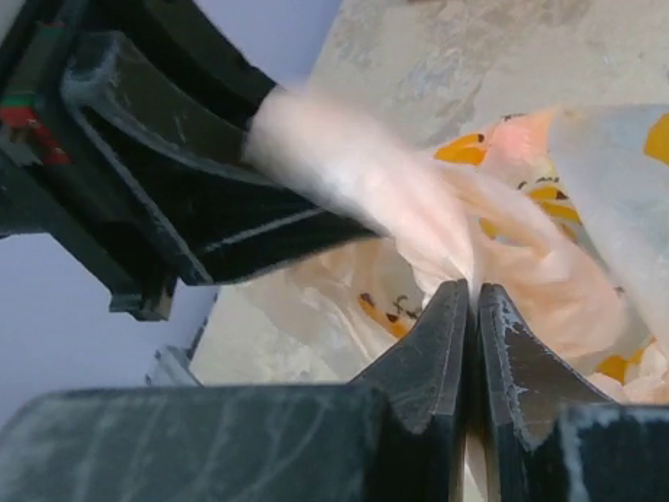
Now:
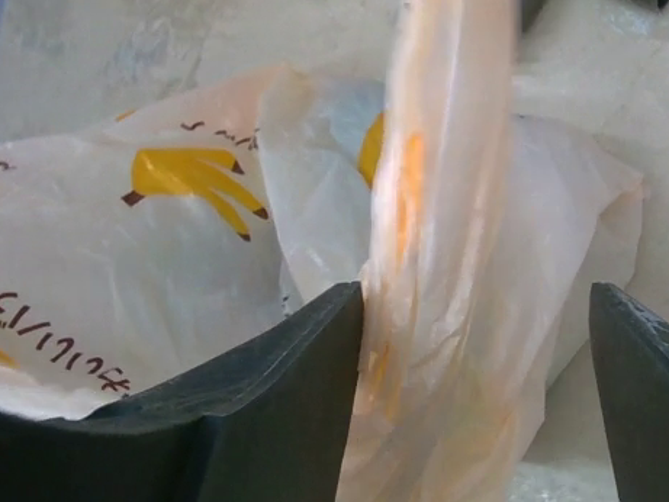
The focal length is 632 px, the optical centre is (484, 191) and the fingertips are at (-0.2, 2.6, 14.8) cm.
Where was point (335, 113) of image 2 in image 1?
[616, 125]
